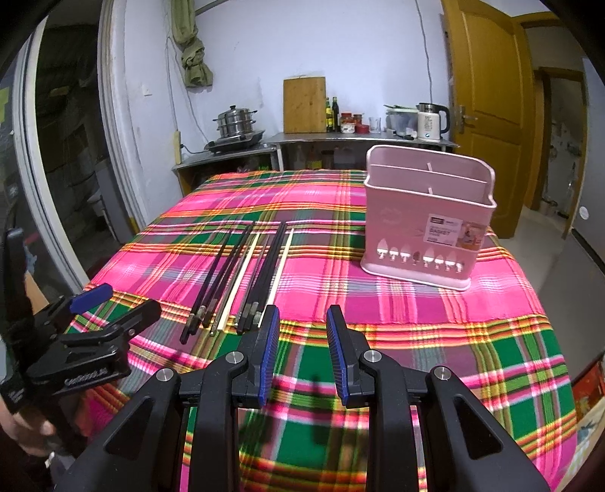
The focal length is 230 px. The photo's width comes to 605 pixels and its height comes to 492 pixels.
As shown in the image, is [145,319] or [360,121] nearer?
[145,319]

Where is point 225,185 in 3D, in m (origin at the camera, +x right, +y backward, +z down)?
(-0.225, -0.655, -0.206)

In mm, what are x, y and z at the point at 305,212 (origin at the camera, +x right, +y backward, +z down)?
(10, -421, -76)

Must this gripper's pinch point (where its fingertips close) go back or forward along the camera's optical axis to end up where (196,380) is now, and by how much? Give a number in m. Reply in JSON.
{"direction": "back", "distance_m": 0.061}

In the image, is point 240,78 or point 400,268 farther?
point 240,78

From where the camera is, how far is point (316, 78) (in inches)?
50.58

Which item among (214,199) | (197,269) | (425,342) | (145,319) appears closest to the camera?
(145,319)

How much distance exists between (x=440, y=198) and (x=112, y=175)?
2029mm

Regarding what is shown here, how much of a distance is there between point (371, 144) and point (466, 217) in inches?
58.97

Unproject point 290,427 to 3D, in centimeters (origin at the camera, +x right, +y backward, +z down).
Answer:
(-0.7, -13.9, 13.0)

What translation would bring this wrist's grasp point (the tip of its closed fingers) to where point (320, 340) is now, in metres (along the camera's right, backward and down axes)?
(0.018, -0.078, 0.044)

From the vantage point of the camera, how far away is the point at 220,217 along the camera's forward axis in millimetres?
462

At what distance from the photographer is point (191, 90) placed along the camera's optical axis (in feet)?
4.538

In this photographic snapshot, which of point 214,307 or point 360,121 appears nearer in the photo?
point 214,307

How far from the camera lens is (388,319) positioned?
214 millimetres

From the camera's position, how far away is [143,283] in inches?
11.91

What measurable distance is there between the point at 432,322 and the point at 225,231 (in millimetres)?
354

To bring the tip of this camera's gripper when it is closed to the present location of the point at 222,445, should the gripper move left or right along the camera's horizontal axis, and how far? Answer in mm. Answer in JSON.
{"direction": "left", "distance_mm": 20}

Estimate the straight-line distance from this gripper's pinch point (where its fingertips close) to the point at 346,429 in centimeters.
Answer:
9.8

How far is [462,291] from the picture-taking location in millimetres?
226

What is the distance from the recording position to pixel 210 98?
4.783 feet

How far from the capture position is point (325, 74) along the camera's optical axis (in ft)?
4.258

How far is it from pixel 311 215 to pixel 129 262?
0.359 m

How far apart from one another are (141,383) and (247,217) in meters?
0.337

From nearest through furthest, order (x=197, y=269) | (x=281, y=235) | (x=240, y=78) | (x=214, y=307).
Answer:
(x=214, y=307) → (x=197, y=269) → (x=281, y=235) → (x=240, y=78)

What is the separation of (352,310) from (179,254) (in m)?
0.295

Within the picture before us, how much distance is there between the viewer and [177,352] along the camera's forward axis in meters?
0.203
